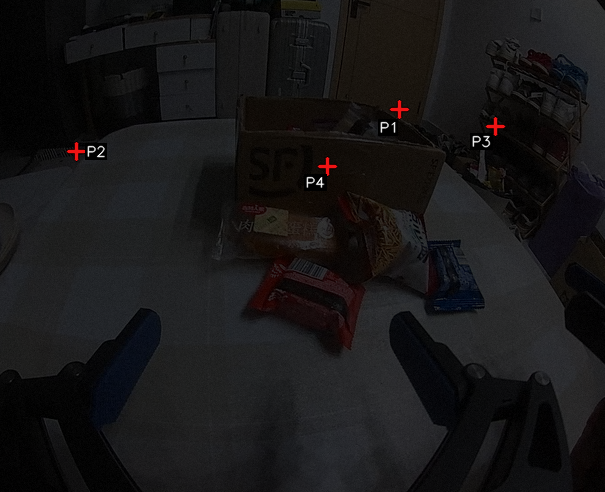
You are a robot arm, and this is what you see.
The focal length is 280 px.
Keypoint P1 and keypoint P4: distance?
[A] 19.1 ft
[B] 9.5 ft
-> [B] 9.5 ft
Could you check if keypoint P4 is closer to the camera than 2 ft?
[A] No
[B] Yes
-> [B] Yes
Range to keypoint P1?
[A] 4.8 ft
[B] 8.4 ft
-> [B] 8.4 ft
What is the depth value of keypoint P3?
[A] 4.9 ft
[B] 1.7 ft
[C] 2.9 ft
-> [A] 4.9 ft
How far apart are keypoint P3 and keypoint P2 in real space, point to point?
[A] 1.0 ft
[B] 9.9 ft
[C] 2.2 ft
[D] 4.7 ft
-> [B] 9.9 ft
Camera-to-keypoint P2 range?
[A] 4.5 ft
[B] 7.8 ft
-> [A] 4.5 ft
